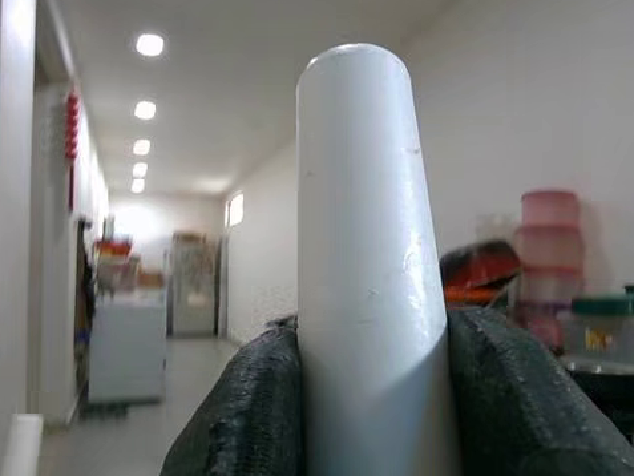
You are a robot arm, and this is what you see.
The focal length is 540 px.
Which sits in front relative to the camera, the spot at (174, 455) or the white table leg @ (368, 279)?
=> Closer: the spot at (174, 455)
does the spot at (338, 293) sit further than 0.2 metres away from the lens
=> No
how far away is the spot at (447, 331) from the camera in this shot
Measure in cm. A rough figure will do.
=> Roughly 8 centimetres from the viewpoint.
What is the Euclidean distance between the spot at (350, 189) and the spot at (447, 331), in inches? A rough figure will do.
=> roughly 1 inch
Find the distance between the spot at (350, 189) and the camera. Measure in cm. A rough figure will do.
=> Its depth is about 9 centimetres.
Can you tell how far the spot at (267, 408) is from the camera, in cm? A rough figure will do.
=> Looks like 7 centimetres.
